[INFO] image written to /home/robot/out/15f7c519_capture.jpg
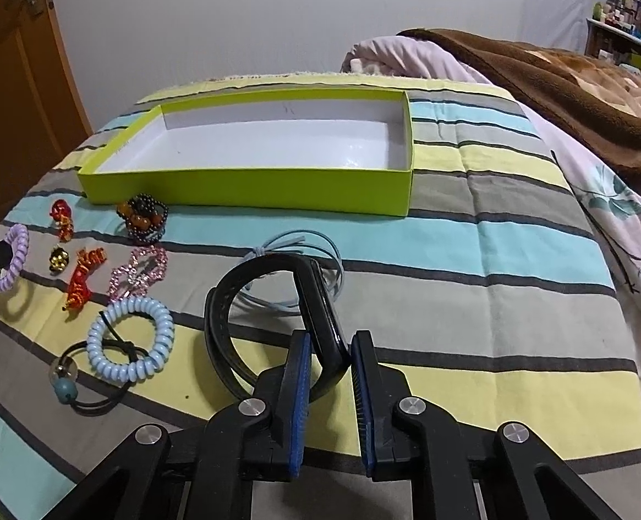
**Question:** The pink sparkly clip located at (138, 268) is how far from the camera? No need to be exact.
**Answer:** Roughly 0.19m.

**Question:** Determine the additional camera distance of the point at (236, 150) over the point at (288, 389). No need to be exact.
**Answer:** Roughly 0.20m.

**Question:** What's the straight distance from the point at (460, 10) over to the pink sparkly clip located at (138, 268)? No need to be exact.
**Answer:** Roughly 1.69m.

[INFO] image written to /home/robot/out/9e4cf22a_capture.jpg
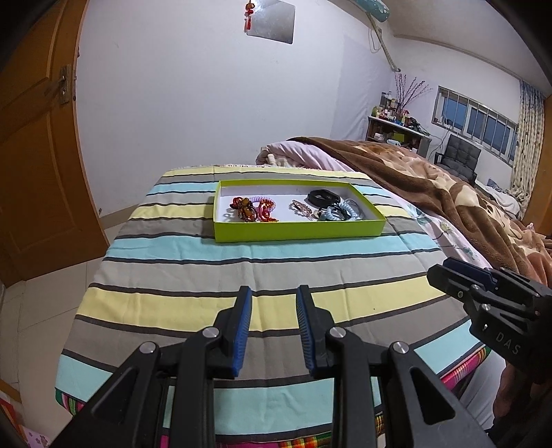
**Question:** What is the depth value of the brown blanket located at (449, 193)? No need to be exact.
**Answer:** Roughly 0.60m.

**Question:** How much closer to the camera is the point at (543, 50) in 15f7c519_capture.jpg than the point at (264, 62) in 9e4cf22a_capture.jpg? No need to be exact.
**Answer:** 0.50m.

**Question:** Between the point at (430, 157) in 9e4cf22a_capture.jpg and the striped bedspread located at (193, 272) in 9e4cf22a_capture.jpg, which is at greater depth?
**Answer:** The point at (430, 157) in 9e4cf22a_capture.jpg.

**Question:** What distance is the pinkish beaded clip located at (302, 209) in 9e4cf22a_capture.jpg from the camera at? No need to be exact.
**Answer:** Roughly 0.38m.

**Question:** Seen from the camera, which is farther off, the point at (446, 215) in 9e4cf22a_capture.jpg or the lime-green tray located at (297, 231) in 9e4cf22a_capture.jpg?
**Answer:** The point at (446, 215) in 9e4cf22a_capture.jpg.

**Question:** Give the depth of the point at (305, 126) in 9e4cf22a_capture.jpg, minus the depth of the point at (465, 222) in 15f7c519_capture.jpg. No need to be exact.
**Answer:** 1.45m.

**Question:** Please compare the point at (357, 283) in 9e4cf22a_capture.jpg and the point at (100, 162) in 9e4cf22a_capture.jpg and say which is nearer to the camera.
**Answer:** The point at (357, 283) in 9e4cf22a_capture.jpg.

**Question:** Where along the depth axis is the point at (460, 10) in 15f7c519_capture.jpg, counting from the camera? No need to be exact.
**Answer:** Roughly 1.15m.

